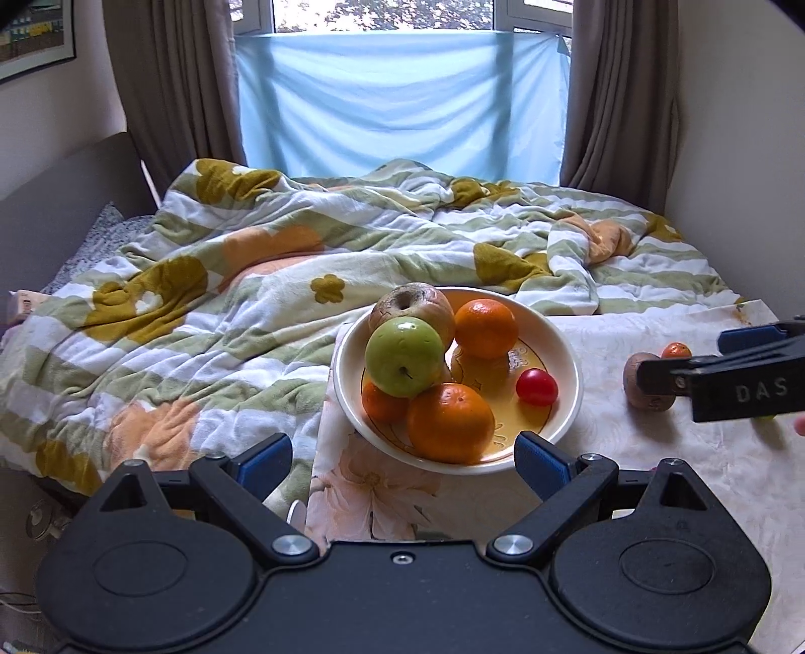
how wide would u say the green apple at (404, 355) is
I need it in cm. 5.1 centimetres
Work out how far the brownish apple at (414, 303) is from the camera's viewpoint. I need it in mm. 289 millimetres
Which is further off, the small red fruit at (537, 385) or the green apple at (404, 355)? the small red fruit
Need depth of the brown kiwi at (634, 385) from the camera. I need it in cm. 27.1 centimetres
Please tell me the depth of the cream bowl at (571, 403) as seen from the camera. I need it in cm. 25.4 centimetres
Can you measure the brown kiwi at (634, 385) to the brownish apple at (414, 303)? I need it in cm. 19.6 centimetres
